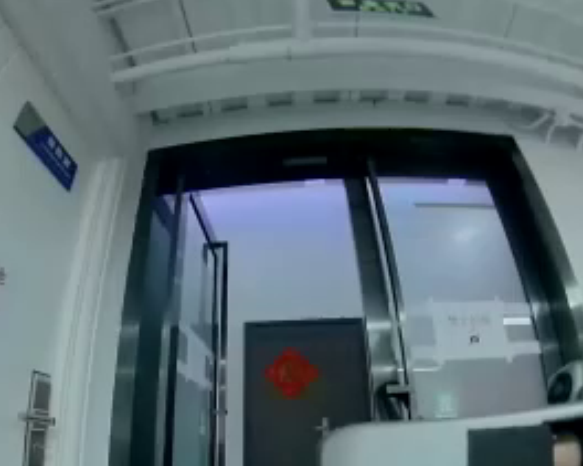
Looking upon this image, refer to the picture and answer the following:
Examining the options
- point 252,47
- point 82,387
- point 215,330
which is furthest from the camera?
point 215,330

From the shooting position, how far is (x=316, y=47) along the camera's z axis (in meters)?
1.31

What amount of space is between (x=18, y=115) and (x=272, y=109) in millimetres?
1255

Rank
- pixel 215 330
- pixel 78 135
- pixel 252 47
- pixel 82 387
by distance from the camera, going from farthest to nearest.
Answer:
pixel 215 330
pixel 252 47
pixel 78 135
pixel 82 387

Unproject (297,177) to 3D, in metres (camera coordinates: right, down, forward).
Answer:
(0.030, -0.280, 1.769)

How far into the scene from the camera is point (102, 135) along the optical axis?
117.8 centimetres

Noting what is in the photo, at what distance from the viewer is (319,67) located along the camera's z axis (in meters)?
1.45

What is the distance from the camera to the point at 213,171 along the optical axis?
1.73 metres

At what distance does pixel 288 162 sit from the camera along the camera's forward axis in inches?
67.52

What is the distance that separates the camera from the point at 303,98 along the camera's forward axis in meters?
1.77

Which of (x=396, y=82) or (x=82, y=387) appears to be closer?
(x=82, y=387)

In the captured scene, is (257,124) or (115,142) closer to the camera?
(115,142)

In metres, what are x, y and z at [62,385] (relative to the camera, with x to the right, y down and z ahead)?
(-0.608, 0.377, 0.685)

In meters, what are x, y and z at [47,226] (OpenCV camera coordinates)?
(-0.669, -0.059, 0.800)

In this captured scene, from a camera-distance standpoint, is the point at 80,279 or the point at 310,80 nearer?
the point at 80,279

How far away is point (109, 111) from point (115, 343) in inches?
36.22

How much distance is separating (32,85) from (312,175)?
1.26m

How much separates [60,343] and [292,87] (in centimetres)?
134.5

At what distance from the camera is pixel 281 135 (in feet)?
5.52

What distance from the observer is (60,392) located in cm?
67.2

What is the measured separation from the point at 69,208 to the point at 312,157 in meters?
1.13

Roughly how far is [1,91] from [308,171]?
1.32m

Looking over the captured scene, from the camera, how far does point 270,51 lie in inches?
51.74
